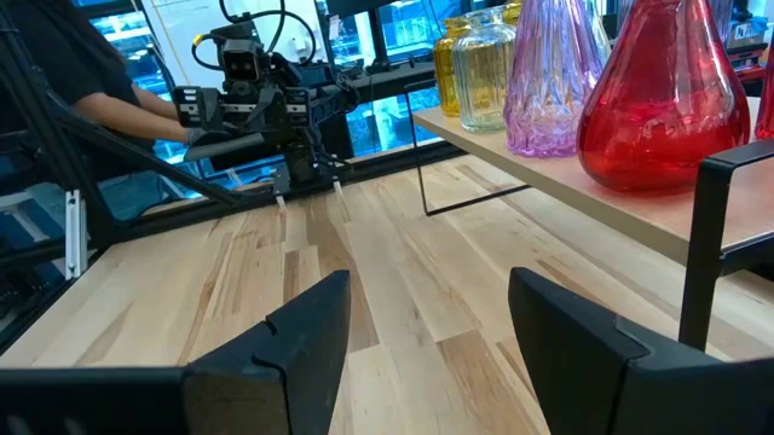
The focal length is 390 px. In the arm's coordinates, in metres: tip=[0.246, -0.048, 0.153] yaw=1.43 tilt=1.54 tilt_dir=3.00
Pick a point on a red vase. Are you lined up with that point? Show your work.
Red vase: pixel (659, 102)
Spot straight below the gripper: below the picture
Gap right in the picture ≈ 0.109 m
Gap up in the picture ≈ 0.080 m
Picture right, in the arm's axes = (cos(yaw), sin(yaw)) = (cos(1.43), sin(1.43)) = (0.140, 0.990)
Picture up, in the arm's axes = (-sin(yaw), cos(yaw)) = (-0.990, 0.140)
Move = gap right × picture right + gap up × picture up = 0.109 × (0.140, 0.990) + 0.080 × (-0.990, 0.140) = (-0.064, 0.119) m
New position = tip + move = (0.246, -0.048) + (-0.064, 0.119) = (0.182, 0.071) m
Distance to move = √((-0.064)² + 0.119²) = 0.135 m
Lined up (within 0.02 m)? 0.135 ≥ 0.02, so no
